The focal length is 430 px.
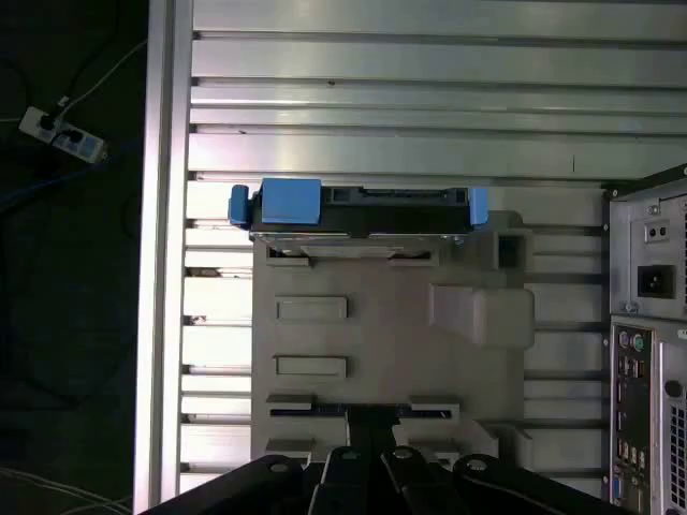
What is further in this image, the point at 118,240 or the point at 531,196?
the point at 118,240

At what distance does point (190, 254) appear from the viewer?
0.351m

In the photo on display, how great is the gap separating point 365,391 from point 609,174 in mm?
270

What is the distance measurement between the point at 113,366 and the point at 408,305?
112.3cm

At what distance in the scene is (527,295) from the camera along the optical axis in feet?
0.667

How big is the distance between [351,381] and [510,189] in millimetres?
204

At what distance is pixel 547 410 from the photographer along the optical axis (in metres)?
0.347

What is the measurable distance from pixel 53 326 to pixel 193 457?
1085 mm

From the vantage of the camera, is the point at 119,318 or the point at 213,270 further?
the point at 119,318

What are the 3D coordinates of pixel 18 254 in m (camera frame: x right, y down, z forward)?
(-0.906, -0.021, 1.185)

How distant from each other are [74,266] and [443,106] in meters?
1.188

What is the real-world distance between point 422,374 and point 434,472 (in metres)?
0.243

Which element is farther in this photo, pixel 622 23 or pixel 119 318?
pixel 119 318

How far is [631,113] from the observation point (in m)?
0.356

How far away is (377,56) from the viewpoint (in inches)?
14.06

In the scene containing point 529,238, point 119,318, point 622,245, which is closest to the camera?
point 529,238

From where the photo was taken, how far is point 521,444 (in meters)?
0.320

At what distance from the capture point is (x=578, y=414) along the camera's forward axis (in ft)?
1.137

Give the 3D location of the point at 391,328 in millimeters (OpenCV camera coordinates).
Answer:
(40, 53, 339)

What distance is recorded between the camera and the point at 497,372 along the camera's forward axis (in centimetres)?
33.8

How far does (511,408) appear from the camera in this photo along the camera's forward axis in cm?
33.7

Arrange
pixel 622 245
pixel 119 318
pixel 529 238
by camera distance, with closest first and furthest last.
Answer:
pixel 529 238, pixel 622 245, pixel 119 318

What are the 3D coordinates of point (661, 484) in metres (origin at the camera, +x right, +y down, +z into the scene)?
(0.218, 0.151, 0.286)
